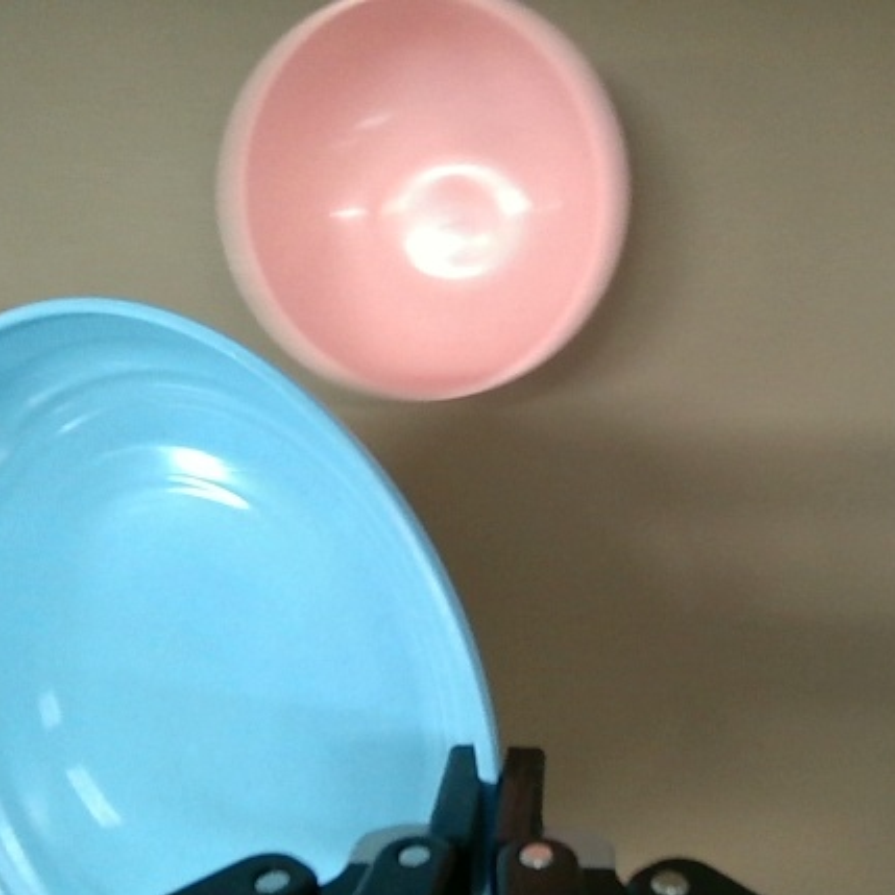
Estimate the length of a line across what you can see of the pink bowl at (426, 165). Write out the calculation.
Actual size ~ 14.2 cm
Opposite edges: (220, 199), (626, 199)
Size in the image = 626 - 220 = 406 px
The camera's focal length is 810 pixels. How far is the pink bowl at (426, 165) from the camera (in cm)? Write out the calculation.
Distance from the camera = focal length * actual size / size in the image = 810 * 14.2 / 406 = 28.3 cm
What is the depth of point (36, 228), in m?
0.344
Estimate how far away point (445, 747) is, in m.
0.166
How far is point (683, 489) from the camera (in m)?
0.336
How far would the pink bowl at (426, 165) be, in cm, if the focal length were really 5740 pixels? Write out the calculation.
Distance from the camera = focal length * actual size / size in the image = 5740 * 14.2 / 406 = 200.8 cm
